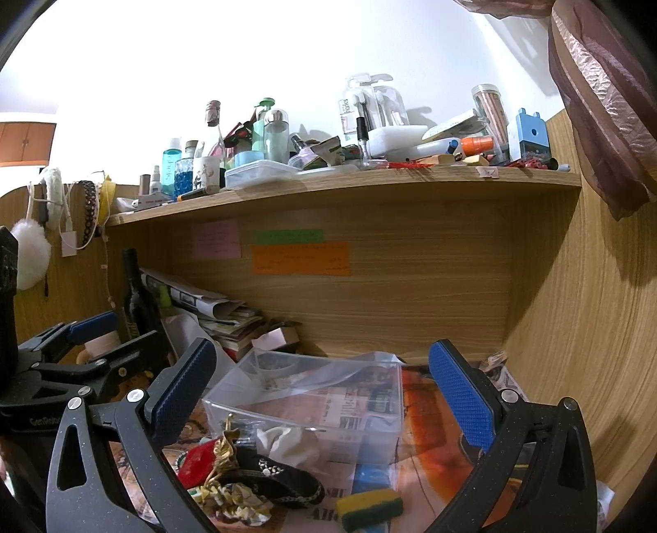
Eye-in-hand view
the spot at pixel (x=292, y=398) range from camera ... 39.9 cm
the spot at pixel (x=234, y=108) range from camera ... 48.5 cm
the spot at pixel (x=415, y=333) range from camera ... 45.6 cm
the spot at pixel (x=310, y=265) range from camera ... 49.3 cm
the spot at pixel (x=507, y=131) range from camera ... 24.8 cm
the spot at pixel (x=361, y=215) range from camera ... 44.7 cm
